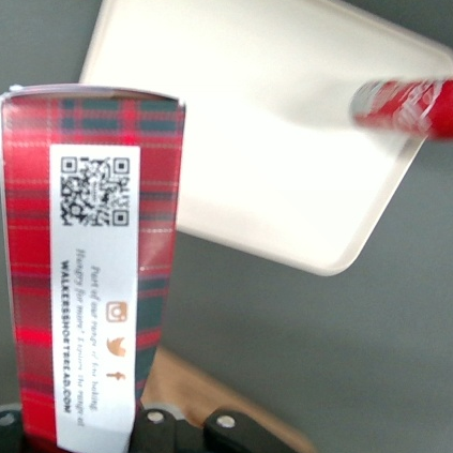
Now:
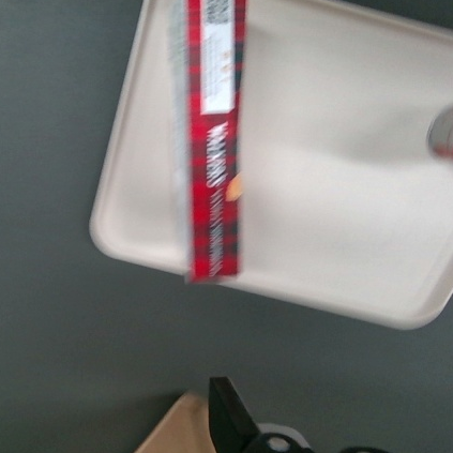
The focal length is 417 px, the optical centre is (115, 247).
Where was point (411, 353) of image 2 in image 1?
[330, 299]
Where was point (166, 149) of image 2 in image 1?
hidden
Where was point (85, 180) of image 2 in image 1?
hidden
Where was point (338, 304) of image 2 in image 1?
[273, 253]
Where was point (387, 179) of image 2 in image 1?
[316, 141]
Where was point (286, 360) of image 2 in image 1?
[227, 303]
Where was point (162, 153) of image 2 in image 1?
hidden
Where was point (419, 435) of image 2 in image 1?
[332, 373]
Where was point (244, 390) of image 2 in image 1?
[189, 331]
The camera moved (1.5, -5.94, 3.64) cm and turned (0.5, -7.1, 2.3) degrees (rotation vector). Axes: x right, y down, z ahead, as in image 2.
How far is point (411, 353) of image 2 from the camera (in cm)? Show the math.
In image 1: (330, 299)
Lens distortion: small
With the camera's turn undone = (330, 299) rotated by (-0.5, 7.1, -2.3) degrees = (403, 296)
Disparity in y = 296 − 353 = -57 px
Pixels from centre = 296 − 247 = 49 px
Depth = (focal length × move down − pixels from centre × move ahead) ÷ disparity = (417 × (-5.94) − 49 × 3.64) ÷ (-57) = (-2476.98 − 178.36) ÷ (-57) = -2655.34 ÷ (-57) = 46.6 cm
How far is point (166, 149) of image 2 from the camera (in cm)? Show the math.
In image 1: hidden, so can't triangulate
Depth by eye ≈ 39.5 cm
